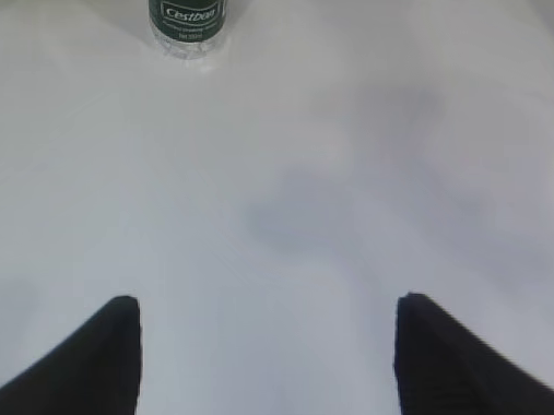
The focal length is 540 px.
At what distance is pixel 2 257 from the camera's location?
355 mm

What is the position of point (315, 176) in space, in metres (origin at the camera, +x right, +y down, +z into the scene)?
(0.029, -0.024, 0.411)

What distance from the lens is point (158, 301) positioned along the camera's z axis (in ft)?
1.185

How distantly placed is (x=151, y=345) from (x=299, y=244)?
0.124 m

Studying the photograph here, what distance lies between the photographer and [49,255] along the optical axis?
14.17 inches

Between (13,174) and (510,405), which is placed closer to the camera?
(510,405)

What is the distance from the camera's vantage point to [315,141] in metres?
0.421

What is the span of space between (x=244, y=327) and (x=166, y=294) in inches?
2.24

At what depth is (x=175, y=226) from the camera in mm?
380

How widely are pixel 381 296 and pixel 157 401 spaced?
0.167 meters

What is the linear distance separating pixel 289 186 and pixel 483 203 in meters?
0.154

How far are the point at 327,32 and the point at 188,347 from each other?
28.2 centimetres

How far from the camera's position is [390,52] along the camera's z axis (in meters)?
0.461

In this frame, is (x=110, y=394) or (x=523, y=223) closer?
(x=110, y=394)

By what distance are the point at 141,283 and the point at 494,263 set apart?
0.848ft

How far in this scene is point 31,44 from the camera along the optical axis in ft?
1.347

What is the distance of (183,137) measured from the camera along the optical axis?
40.4 centimetres

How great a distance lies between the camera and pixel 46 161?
0.381 metres

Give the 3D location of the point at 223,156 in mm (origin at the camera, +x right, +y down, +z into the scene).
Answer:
(-41, -39, 404)

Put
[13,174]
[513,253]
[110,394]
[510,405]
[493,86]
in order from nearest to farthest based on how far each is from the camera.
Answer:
[510,405], [110,394], [13,174], [513,253], [493,86]

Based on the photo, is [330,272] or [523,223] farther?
[523,223]

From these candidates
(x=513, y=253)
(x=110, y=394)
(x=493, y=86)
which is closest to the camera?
(x=110, y=394)

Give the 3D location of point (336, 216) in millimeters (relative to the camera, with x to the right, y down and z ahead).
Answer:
(44, 7, 403)
